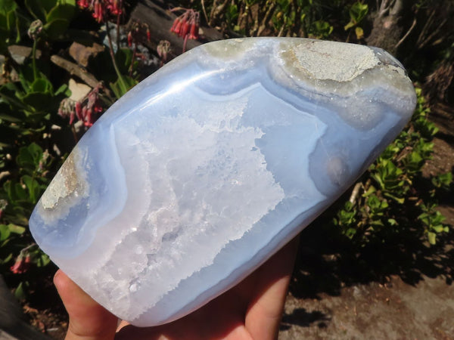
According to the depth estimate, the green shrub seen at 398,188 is 1285 mm from the camera.
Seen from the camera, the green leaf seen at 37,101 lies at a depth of 990 mm.
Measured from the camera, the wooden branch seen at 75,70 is 1144 mm away.
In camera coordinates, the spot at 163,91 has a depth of 698 mm.
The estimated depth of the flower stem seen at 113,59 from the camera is 1003 mm.
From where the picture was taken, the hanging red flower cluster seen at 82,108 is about 947 mm away.
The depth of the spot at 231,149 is 688 mm.
